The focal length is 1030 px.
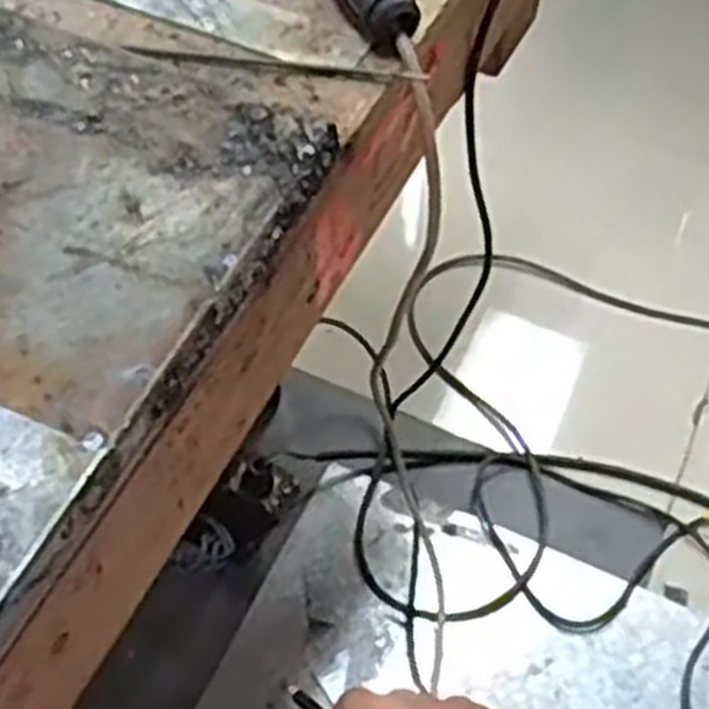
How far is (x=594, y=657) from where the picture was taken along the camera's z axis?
1038 mm

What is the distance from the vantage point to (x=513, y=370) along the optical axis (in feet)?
7.61

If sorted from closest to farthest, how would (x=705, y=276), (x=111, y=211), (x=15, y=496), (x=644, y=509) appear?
(x=15, y=496) → (x=111, y=211) → (x=644, y=509) → (x=705, y=276)

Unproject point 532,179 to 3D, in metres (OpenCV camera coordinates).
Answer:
(0.308, -0.304, 1.800)

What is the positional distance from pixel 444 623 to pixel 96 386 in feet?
2.33

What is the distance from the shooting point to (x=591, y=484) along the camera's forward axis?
115.4 cm

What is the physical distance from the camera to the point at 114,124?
48.6 cm

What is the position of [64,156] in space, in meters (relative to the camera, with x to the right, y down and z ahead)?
(-0.135, -0.092, 0.475)

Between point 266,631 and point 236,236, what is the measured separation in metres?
0.68

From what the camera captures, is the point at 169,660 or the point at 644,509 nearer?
the point at 169,660

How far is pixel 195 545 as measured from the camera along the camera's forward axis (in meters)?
1.08

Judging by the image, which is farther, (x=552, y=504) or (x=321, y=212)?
(x=552, y=504)

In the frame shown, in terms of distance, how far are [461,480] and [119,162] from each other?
73.5cm

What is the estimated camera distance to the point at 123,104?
493 millimetres

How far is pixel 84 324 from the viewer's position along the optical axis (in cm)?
42.0

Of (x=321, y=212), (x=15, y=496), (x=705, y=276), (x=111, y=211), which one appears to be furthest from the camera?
(x=705, y=276)

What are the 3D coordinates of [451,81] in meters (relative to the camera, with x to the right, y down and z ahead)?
(0.059, -0.166, 0.629)

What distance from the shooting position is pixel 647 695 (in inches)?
40.04

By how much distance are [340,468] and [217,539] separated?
0.17 metres

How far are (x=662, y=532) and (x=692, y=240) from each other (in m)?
0.68

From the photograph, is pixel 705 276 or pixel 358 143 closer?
pixel 358 143

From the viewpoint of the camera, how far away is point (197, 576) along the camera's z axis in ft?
3.49

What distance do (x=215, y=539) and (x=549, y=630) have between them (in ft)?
1.17
